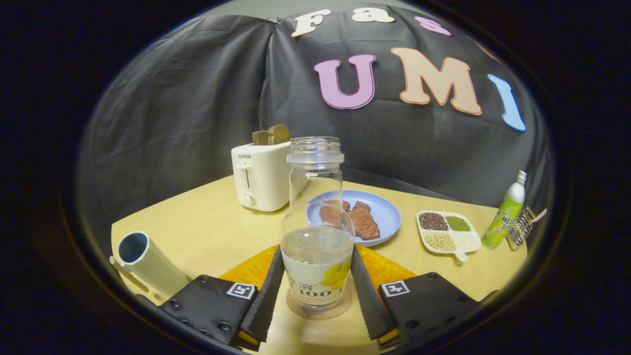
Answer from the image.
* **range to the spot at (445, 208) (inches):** 13.7
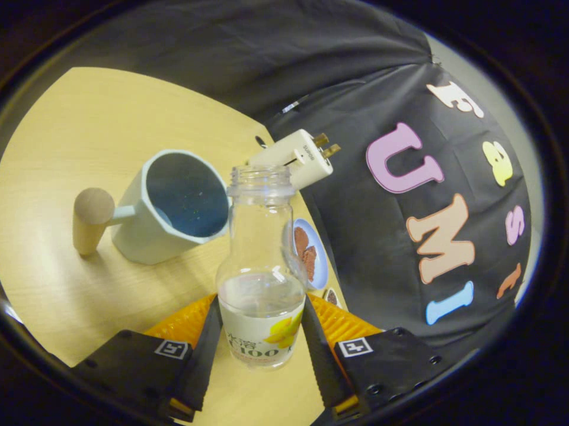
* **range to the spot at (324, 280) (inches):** 18.5
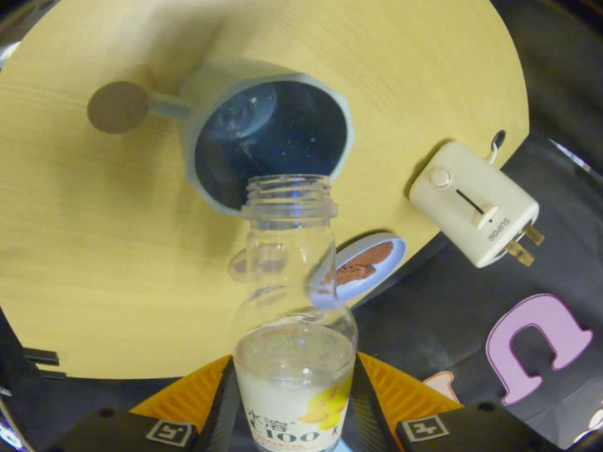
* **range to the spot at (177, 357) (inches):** 20.5
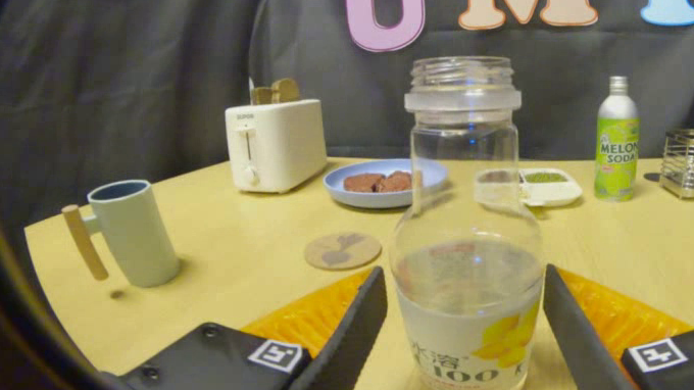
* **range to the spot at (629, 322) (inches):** 2.9
